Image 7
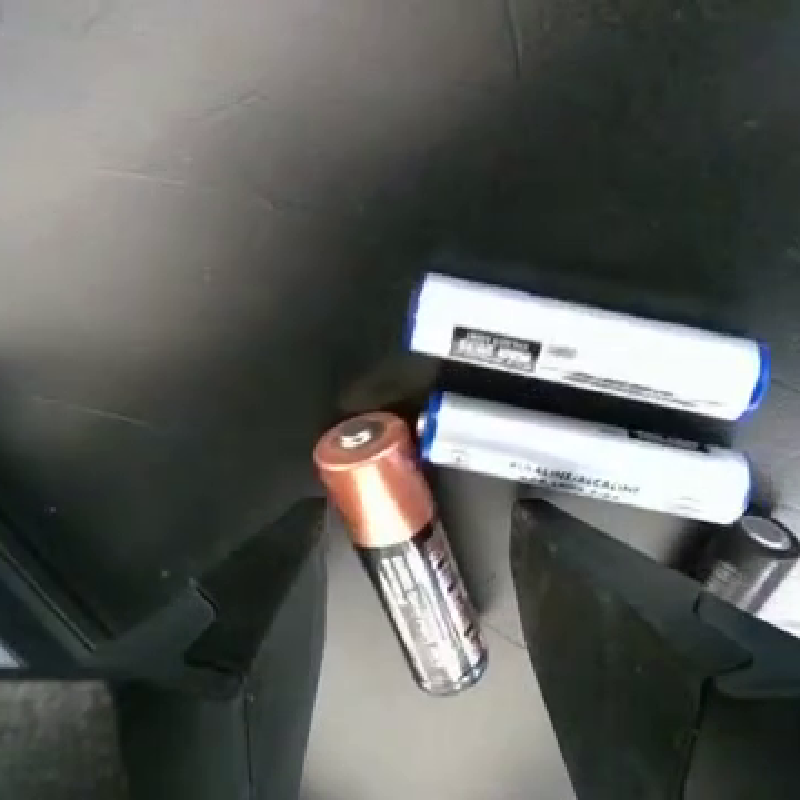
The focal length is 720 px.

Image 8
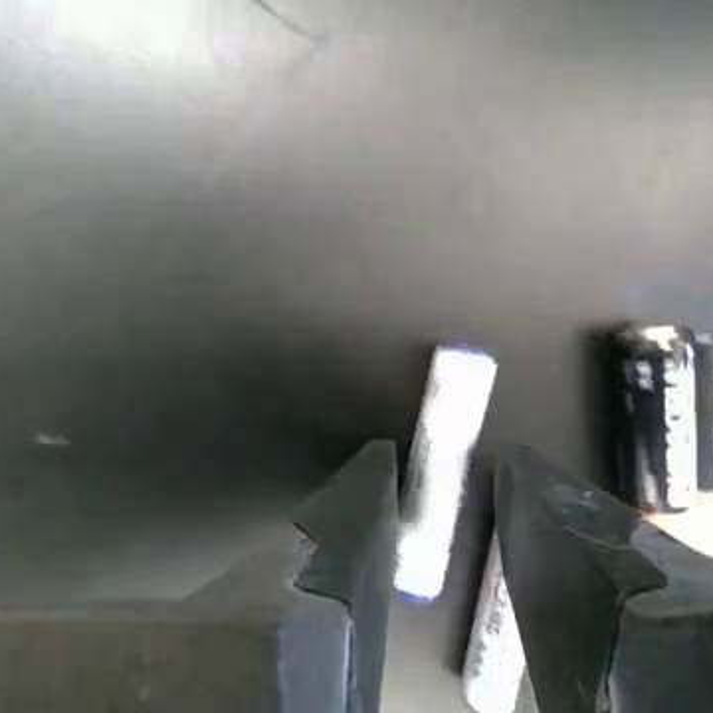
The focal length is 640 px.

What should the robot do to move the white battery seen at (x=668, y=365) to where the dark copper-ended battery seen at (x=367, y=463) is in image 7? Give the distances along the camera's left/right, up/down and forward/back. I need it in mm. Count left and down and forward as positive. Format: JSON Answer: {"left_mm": 40, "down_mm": 13, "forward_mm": 5}
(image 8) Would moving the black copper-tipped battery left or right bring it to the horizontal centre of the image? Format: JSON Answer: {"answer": "left"}
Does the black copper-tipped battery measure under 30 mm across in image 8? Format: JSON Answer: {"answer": true}
